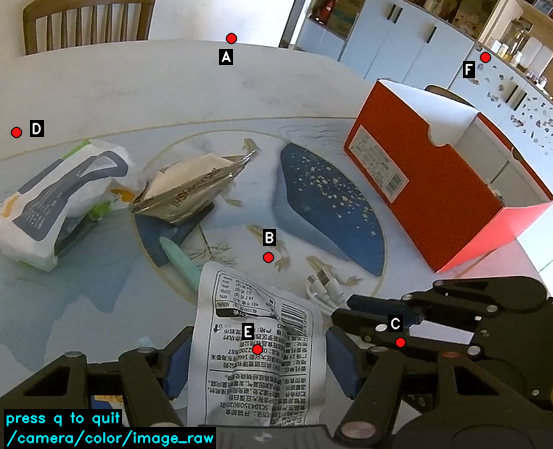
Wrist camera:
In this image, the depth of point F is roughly 155.3 cm.
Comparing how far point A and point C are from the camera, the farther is point A.
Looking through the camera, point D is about 27.7 cm away.
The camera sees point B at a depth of 27.1 cm.
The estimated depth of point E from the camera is 13.1 cm.
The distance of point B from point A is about 126.0 cm.
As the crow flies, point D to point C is 41.6 cm.
